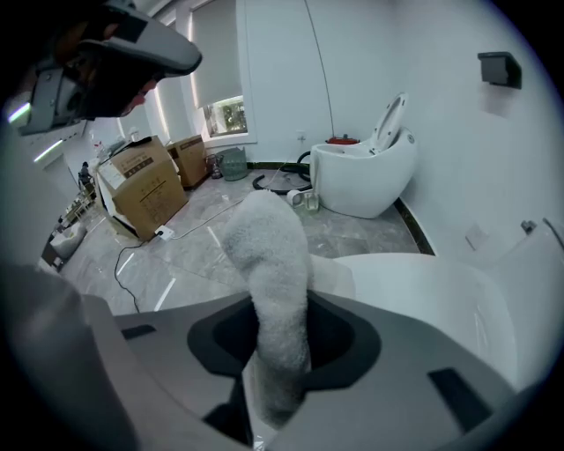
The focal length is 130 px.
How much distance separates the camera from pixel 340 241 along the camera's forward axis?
73.6 centimetres

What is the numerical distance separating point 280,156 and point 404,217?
137.9cm

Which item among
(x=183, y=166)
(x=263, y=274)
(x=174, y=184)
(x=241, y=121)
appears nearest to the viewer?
(x=263, y=274)

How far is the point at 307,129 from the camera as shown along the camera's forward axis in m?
1.20

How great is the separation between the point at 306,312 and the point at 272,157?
65.58 inches

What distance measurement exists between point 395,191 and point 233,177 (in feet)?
4.84

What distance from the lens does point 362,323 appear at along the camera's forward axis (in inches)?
1.95

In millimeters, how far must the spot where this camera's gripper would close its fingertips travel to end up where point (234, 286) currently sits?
552

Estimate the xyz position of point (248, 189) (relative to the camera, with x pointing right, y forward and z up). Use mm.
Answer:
(-345, 1223, 344)

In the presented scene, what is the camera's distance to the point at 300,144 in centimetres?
132.2

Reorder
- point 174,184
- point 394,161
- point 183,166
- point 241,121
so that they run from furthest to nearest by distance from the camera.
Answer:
point 241,121, point 183,166, point 174,184, point 394,161

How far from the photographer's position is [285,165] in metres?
1.32

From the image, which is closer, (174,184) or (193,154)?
(174,184)

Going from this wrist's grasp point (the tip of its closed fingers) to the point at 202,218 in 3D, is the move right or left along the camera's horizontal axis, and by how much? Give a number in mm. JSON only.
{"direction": "left", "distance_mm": 630}

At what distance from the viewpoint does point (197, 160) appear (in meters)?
1.29

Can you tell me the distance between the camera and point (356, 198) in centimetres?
75.2

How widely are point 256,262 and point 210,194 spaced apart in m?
1.40

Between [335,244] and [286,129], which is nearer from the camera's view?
[335,244]

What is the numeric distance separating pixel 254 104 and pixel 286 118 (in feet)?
1.30

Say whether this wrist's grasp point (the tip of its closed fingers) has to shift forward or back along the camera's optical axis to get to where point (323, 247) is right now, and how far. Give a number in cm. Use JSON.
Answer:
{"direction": "forward", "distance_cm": 61.2}

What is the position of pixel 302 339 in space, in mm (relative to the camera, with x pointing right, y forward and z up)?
(13, 77, -81)

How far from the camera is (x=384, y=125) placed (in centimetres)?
61.2

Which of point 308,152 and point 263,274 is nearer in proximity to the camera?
point 263,274

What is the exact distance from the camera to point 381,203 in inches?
28.02

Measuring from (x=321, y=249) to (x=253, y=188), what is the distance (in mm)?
883

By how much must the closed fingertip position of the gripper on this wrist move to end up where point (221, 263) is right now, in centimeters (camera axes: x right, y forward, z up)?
(-32.3, 54.5, -14.8)

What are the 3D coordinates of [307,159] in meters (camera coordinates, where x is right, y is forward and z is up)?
(0.269, 1.405, 0.747)
